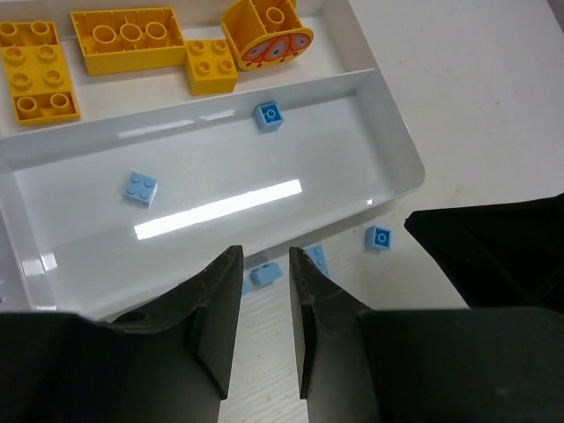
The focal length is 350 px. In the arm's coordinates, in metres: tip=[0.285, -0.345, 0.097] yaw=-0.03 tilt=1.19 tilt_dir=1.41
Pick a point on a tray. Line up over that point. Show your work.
Tray: at (94, 255)
Where the gripper would land: (233, 275)
Error right in the image ≈ -0.084 m
Error up in the image ≈ 0.008 m
Image right, in the arm's axes = (cos(yaw), sin(yaw)) = (cos(-0.03), sin(-0.03)) = (1.000, -0.030)
Image up, in the arm's axes = (-sin(yaw), cos(yaw)) = (0.030, 1.000)
Move = error right × image right + error up × image up = -0.084 × (1.000, -0.030) + 0.008 × (0.030, 1.000) = (-0.084, 0.011) m
Goal = tip + move = (0.285, -0.345) + (-0.084, 0.011) = (0.201, -0.334) m
Length of the move = √((-0.084)² + 0.011²) = 0.085 m
Already lined up (within 0.02 m)? 0.085 ≥ 0.02, so no
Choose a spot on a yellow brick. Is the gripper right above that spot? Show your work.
Yellow brick: at (210, 70)
Where the gripper would land: (233, 275)
Error right in the image ≈ -0.026 m
Error up in the image ≈ 0.132 m
Image right, in the arm's axes = (cos(yaw), sin(yaw)) = (cos(-0.03), sin(-0.03)) = (1.000, -0.030)
Image up, in the arm's axes = (-sin(yaw), cos(yaw)) = (0.030, 1.000)
Move = error right × image right + error up × image up = -0.026 × (1.000, -0.030) + 0.132 × (0.030, 1.000) = (-0.022, 0.133) m
Goal = tip + move = (0.285, -0.345) + (-0.022, 0.133) = (0.263, -0.212) m
Length of the move = √((-0.022)² + 0.133²) = 0.135 m
Lined up (within 0.02 m)? 0.135 ≥ 0.02, so no
